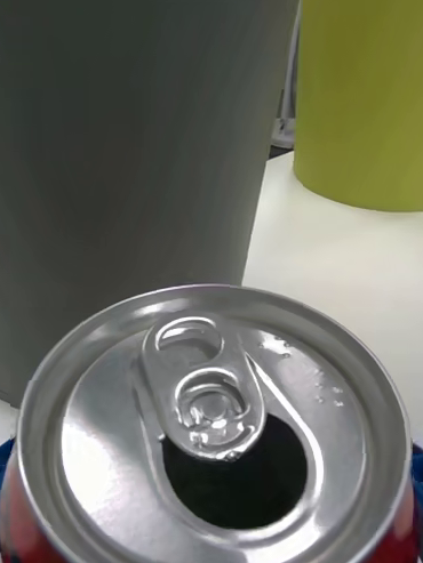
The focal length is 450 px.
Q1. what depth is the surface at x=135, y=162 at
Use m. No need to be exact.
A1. Around 0.14 m

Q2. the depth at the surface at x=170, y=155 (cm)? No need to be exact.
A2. Around 14 cm

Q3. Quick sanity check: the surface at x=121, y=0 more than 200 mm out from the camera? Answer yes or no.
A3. No

